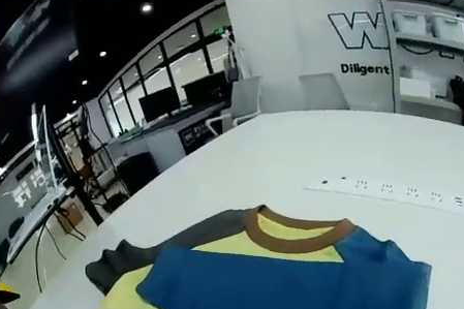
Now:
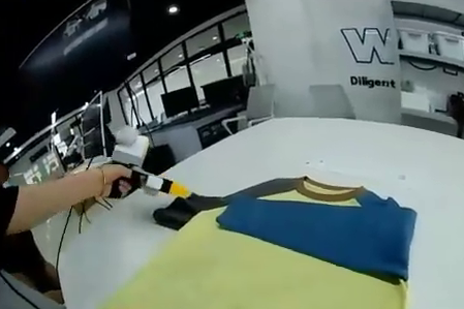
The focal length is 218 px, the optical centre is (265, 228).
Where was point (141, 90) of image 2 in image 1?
[121, 96]
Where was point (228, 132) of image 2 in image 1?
[213, 133]
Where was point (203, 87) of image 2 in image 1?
[183, 87]
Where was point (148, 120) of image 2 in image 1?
[130, 126]
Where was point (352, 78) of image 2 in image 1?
[343, 65]
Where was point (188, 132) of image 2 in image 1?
[169, 137]
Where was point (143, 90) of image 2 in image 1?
[123, 96]
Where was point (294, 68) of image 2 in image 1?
[279, 59]
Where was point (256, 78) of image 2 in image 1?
[239, 71]
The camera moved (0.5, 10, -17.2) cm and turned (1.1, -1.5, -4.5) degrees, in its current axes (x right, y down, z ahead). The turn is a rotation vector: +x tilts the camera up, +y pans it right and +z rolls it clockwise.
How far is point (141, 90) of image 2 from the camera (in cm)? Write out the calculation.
Same point in image 1: (121, 96)
Lens distortion: too large to triangulate
Depth ≈ 415.8 cm
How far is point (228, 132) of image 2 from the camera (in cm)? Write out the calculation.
Same point in image 1: (213, 133)
Lens distortion: too large to triangulate
Depth ≈ 223.2 cm
